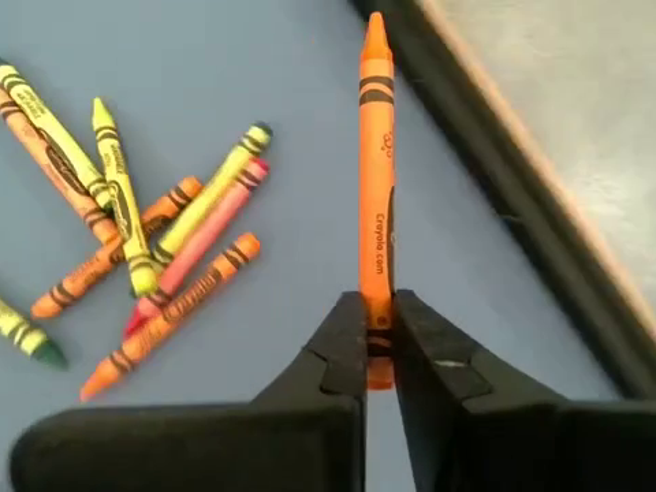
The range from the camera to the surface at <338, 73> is 0.209 m.
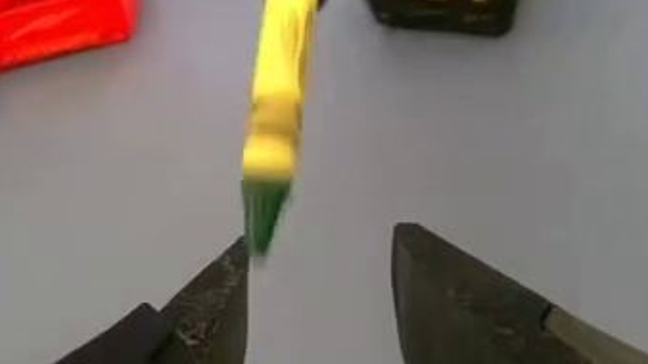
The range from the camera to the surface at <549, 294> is 0.280 m.
